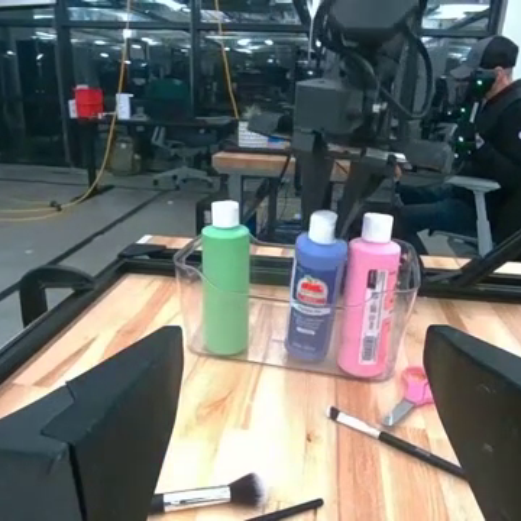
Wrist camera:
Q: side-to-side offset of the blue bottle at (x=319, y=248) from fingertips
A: Right: 1.4 in.
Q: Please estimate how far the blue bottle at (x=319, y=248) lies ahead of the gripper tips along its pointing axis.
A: 12.8 in.
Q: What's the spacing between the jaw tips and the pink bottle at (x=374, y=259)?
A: 13.3 in.
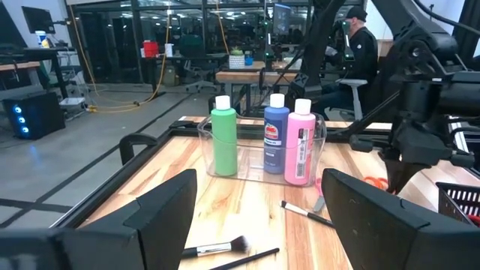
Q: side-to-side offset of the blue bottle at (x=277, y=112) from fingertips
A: Right: 2.2 in.
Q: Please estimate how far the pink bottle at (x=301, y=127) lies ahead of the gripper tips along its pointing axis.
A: 12.5 in.
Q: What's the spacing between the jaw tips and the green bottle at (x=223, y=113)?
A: 14.2 in.
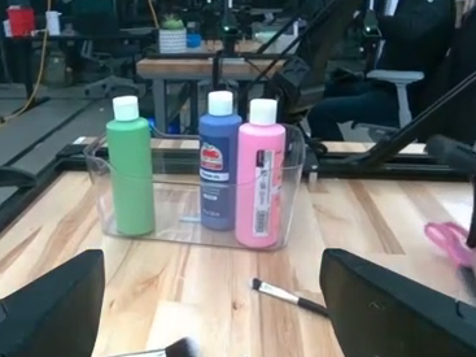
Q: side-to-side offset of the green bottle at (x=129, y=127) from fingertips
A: Left: 2.7 in.
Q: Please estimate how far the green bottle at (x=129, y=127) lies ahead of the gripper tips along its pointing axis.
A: 14.1 in.
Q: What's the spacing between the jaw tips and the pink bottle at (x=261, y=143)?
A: 12.7 in.
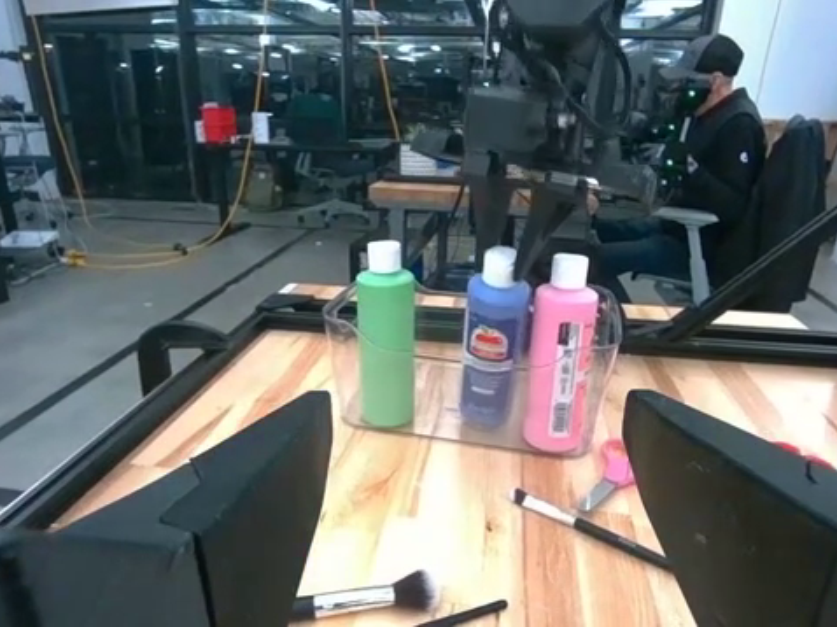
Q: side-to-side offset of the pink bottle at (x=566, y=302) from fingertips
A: Right: 3.4 in.
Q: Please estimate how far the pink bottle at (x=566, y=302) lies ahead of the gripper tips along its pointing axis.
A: 12.4 in.
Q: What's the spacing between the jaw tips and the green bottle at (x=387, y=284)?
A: 14.1 in.
